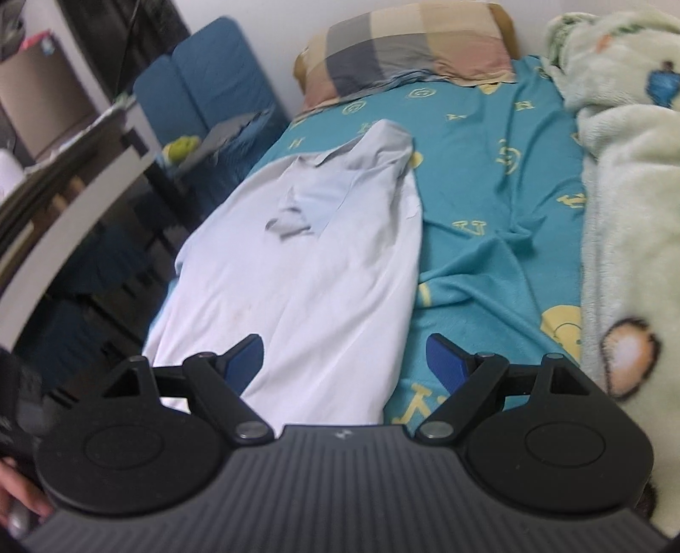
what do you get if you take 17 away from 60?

60 minus 17 is 43.

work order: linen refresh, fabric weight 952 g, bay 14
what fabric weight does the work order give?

952 g

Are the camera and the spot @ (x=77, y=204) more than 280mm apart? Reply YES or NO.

YES

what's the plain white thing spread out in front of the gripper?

it looks like a white garment, probably a shirt, laid out flat.

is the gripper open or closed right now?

it's open

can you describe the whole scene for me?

a black gripper with two blue-tipped fingers is over a bed with a teal sheet and a white garment laid on it. there's a checked pillow at the far end and a fuzzy pale blanket along the right side. blue chairs and a table are off to the left.

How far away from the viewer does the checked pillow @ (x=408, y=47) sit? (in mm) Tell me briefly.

Around 813mm.

